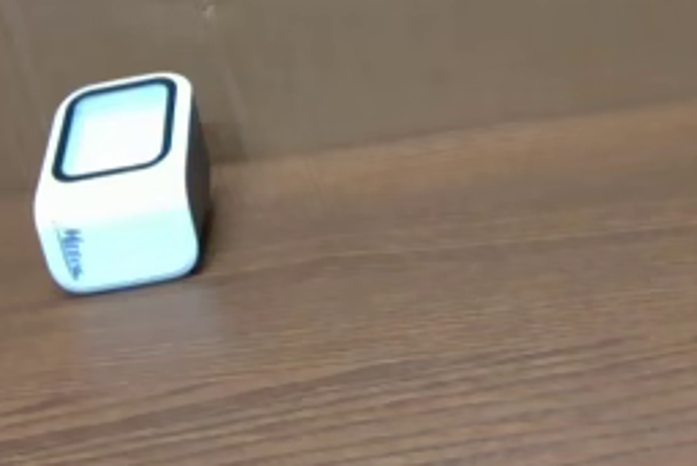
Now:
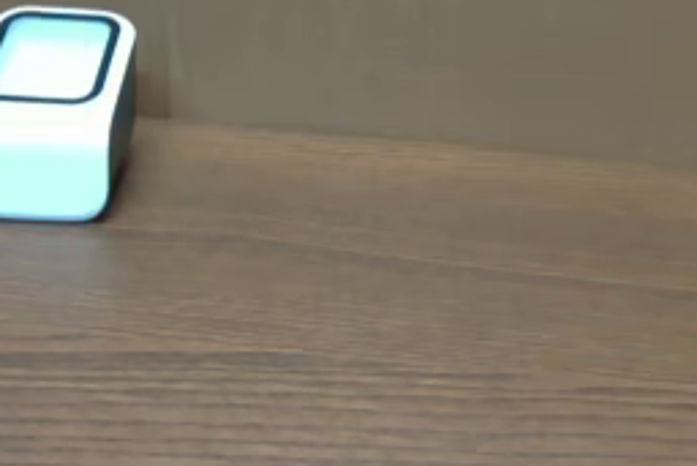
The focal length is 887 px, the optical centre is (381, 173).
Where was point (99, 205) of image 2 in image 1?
[192, 258]
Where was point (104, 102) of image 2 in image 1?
[175, 159]
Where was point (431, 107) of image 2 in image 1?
[493, 89]
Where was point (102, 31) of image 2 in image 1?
[160, 92]
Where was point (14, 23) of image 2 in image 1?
[79, 104]
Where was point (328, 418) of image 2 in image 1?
[446, 418]
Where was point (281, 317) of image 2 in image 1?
[384, 328]
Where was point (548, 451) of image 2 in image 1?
[674, 407]
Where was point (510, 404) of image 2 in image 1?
[626, 368]
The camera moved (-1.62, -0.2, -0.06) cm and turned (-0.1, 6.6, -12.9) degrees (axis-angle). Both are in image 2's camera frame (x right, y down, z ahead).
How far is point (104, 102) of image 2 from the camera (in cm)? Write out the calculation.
Match in image 1: (175, 159)
Lens distortion: small
Without the rotation = (175, 159) rotated by (0.1, -6.6, 12.9) degrees = (74, 98)
Shift in x = 74 - 104 = -30 px
Pixels from centre = 74 - 381 = -307 px
Depth = (focal length × move right - pixels from centre × move ahead) / shift = (887 × (-1.62) - (-307) × (-0.06)) / (-30) = (-1436.94 - 18.42) / (-30) = -1455.36 / (-30) = 48.5 cm
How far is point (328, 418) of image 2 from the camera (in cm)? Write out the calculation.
Match in image 1: (446, 418)
Lens distortion: small
Without the rotation = (446, 418) rotated by (0.1, -6.6, 12.9) degrees = (288, 414)
Shift in x = 288 - 328 = -40 px
Pixels from centre = 288 - 381 = -93 px
Depth = (focal length × move right - pixels from centre × move ahead) / shift = (887 × (-1.62) - (-93) × (-0.06)) / (-40) = (-1436.94 - 5.58) / (-40) = -1442.52 / (-40) = 36.1 cm
